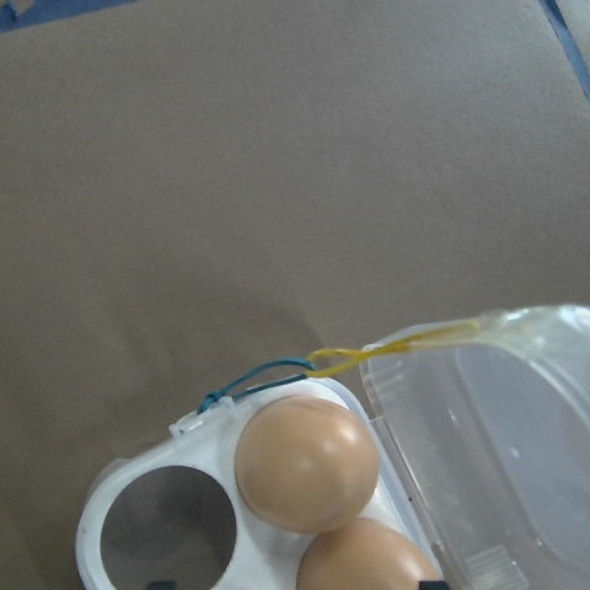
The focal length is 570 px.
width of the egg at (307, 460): 4 cm
